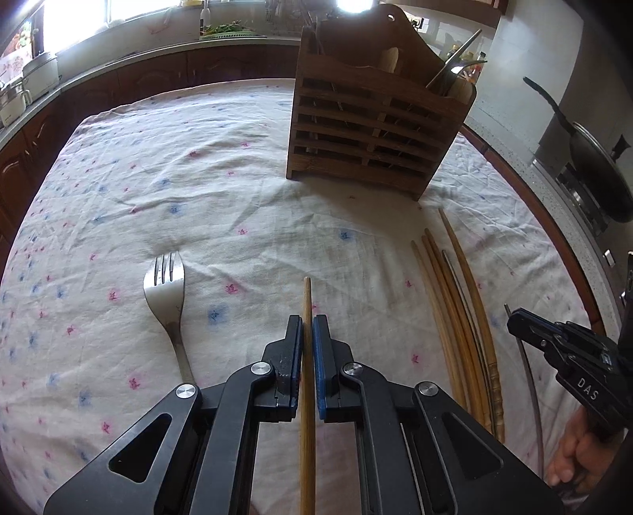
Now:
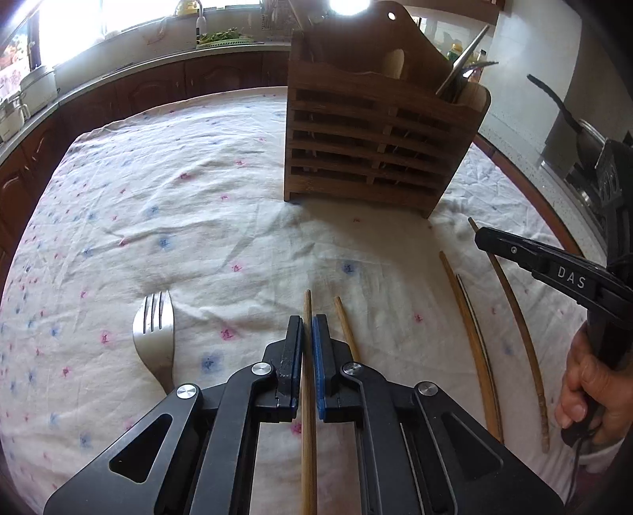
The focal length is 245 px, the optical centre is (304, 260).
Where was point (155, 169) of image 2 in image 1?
[164, 147]
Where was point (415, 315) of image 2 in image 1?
[406, 280]
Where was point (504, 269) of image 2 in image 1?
[490, 251]
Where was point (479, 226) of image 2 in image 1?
[467, 211]
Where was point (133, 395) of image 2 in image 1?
[138, 347]
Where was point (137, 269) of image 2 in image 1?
[148, 233]
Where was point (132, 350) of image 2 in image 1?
[141, 304]
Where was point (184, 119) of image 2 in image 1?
[191, 105]
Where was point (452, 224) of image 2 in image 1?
[441, 208]
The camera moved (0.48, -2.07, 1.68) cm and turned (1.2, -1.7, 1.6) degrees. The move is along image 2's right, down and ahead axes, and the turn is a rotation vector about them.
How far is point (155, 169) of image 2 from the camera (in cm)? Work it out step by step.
Match in image 1: (164, 147)
Lens distortion: too large to triangulate
Estimated depth ≈ 21.5 cm
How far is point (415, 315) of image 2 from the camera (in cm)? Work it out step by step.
Match in image 1: (406, 280)
Lens distortion: too large to triangulate
Estimated depth ≈ 15.2 cm
